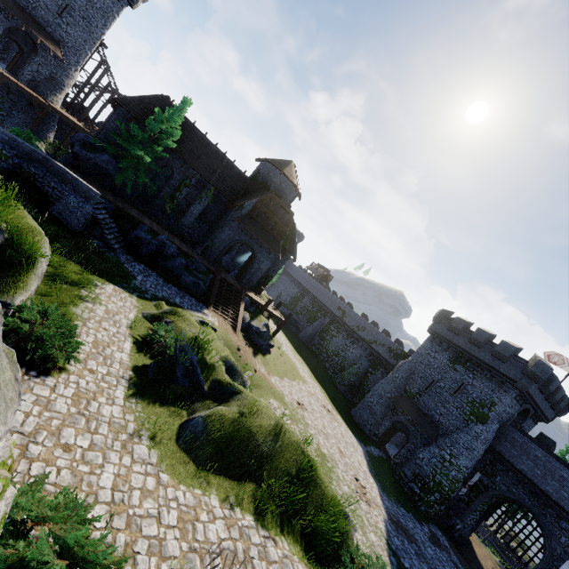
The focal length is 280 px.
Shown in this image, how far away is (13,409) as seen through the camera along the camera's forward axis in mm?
2002

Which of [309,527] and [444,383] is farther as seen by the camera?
[444,383]

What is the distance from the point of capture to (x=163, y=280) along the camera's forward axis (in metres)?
20.6

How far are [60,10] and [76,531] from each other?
140 feet

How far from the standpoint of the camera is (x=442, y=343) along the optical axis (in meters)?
32.6

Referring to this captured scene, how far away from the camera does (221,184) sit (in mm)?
28062

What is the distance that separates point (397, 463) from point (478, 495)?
23.0 feet

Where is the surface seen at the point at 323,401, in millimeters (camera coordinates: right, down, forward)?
(4116, 12444, 30281)

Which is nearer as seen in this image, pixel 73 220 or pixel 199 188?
pixel 73 220

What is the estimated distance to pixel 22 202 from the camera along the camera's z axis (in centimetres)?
1462

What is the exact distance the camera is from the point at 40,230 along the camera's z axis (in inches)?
339

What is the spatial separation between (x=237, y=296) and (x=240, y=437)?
60.6 ft

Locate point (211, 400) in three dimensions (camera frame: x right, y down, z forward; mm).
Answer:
(-2618, 4142, 10156)

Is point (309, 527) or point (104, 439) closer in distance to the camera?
point (104, 439)

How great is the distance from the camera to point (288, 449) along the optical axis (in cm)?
1003

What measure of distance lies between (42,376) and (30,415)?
4.28 ft

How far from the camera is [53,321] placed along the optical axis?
306 inches

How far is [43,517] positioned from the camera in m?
3.92

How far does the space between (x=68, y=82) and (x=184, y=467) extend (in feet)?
138

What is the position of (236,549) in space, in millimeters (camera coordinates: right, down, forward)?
(-1078, 6016, 6449)

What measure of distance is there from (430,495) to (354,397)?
50.3 feet

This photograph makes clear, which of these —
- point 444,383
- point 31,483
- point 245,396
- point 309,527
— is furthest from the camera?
point 444,383

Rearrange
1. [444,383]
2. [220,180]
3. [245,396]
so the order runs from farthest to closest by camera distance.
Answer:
[444,383] → [220,180] → [245,396]
